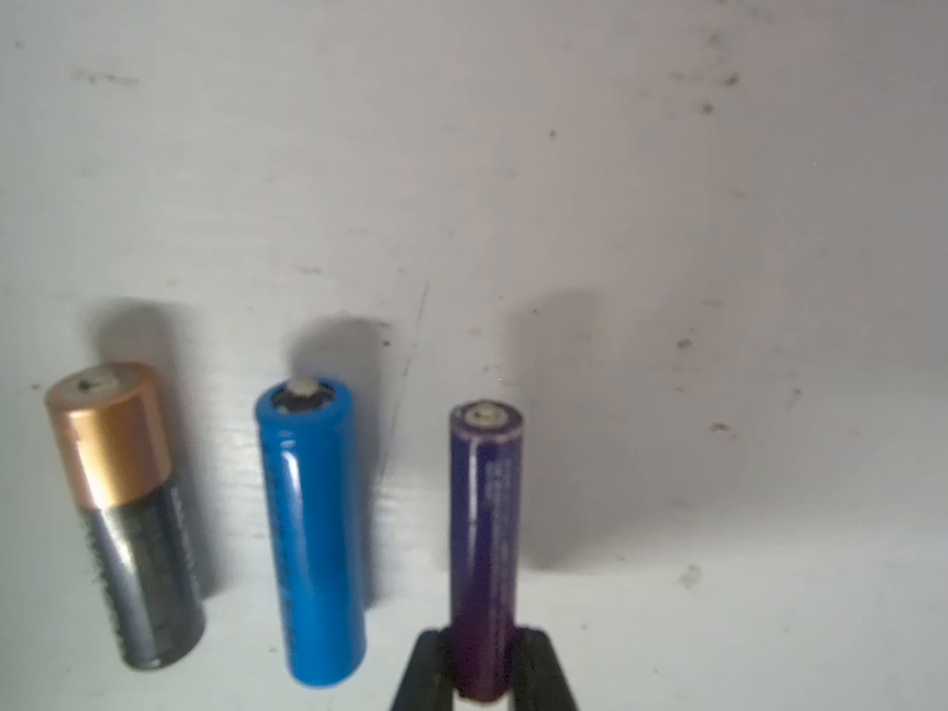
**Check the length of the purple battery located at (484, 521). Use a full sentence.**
Lengthwise, the purple battery located at (484, 521) comes in at around 4.5 centimetres.

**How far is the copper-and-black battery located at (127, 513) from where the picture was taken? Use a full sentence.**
The copper-and-black battery located at (127, 513) is at a depth of 8.8 centimetres.

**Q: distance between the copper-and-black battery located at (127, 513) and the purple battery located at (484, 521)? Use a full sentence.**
The 3D distance between the copper-and-black battery located at (127, 513) and the purple battery located at (484, 521) comes to 5.3 centimetres.

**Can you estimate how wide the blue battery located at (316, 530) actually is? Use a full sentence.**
Edge to edge, the blue battery located at (316, 530) spans 1.3 centimetres.

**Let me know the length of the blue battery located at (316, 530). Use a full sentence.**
The overall length of the blue battery located at (316, 530) works out to 5.0 centimetres.

